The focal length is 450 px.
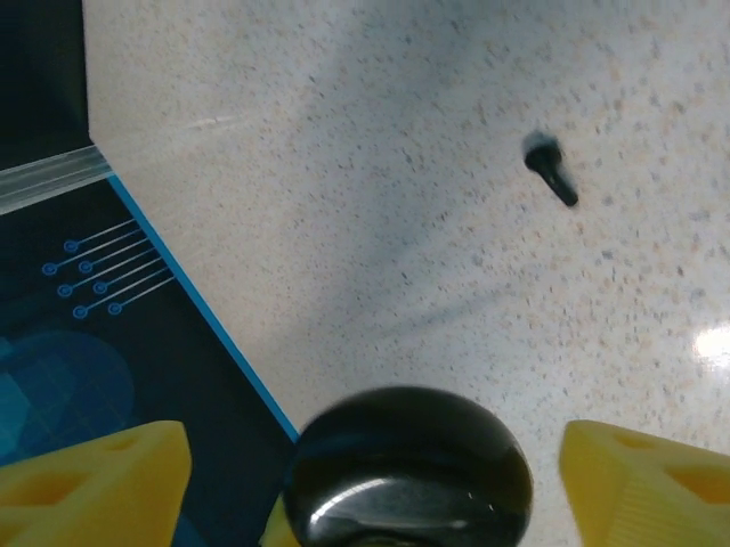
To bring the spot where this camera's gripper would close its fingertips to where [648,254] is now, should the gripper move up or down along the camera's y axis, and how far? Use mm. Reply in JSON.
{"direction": "up", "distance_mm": 45}

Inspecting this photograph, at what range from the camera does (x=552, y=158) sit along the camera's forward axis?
0.643 feet

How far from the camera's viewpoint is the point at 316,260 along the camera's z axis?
0.38 metres

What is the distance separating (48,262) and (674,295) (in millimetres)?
724

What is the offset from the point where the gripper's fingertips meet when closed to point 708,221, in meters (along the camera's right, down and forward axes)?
(0.133, -0.057, 0.080)

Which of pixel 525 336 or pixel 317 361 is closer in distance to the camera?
pixel 525 336

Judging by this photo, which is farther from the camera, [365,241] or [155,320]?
[155,320]

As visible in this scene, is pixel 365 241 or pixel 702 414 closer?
pixel 702 414

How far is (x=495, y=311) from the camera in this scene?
0.891ft

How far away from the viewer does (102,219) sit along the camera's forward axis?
2.220 feet

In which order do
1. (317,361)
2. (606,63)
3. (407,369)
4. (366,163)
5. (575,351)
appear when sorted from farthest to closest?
(317,361)
(407,369)
(366,163)
(575,351)
(606,63)

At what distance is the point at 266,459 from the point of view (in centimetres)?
67.7

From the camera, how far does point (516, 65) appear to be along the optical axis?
0.638ft

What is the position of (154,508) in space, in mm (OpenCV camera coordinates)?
(-39, 42, 81)

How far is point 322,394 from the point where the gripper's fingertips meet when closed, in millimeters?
432

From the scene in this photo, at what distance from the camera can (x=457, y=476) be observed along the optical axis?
0.242 ft

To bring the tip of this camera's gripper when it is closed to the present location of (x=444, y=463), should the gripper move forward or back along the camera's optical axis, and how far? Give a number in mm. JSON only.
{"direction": "back", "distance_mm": 19}

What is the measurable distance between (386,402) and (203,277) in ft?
1.82

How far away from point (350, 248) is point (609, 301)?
18.3cm

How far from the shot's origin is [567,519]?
1.047 feet

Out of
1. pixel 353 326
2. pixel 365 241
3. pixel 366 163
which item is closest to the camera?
pixel 366 163

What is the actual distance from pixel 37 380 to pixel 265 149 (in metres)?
0.47

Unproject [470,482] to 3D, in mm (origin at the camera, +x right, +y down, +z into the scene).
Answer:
(17, 34, 74)

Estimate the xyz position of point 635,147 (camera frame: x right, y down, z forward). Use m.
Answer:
(0.109, -0.053, 0.178)

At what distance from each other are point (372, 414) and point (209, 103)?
369mm

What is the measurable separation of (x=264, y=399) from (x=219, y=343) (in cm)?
11.2

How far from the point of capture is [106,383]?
609 mm
